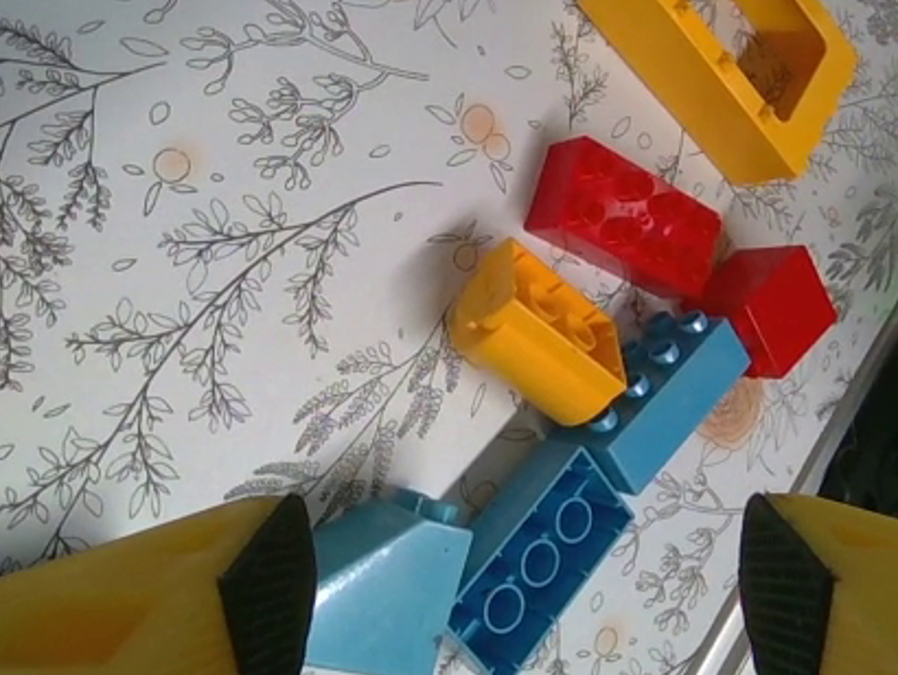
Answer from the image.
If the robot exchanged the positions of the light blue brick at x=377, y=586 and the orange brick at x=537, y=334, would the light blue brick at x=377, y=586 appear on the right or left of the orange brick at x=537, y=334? right
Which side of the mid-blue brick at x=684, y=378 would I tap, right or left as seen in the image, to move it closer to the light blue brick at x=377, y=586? right
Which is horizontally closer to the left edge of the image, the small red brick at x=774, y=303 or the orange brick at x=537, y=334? the orange brick
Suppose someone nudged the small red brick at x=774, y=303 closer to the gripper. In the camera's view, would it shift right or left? left
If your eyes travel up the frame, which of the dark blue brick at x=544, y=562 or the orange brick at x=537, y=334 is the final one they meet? the orange brick
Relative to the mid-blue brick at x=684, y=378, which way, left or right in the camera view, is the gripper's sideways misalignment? left
